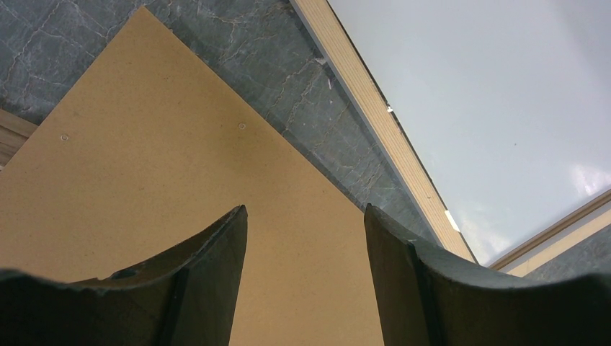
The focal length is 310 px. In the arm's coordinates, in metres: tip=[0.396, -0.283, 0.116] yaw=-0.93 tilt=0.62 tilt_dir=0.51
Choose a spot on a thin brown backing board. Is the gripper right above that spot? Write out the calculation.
Thin brown backing board: at (138, 161)
Going straight down, the gripper lands at: (296, 167)
Gap right in the image ≈ -0.108 m
Gap up in the image ≈ 0.009 m
Image right, in the arm's axes = (cos(yaw), sin(yaw)) = (cos(-0.93), sin(-0.93)) = (0.598, -0.802)
Image up, in the arm's axes = (-sin(yaw), cos(yaw)) = (0.802, 0.598)
Move = gap right × image right + gap up × image up = -0.108 × (0.598, -0.802) + 0.009 × (0.802, 0.598) = (-0.057, 0.092) m
Goal = tip + move = (0.396, -0.283) + (-0.057, 0.092) = (0.339, -0.191) m
Length of the move = √((-0.057)² + 0.092²) = 0.108 m
Lined up (within 0.02 m)? 0.108 ≥ 0.02, so no
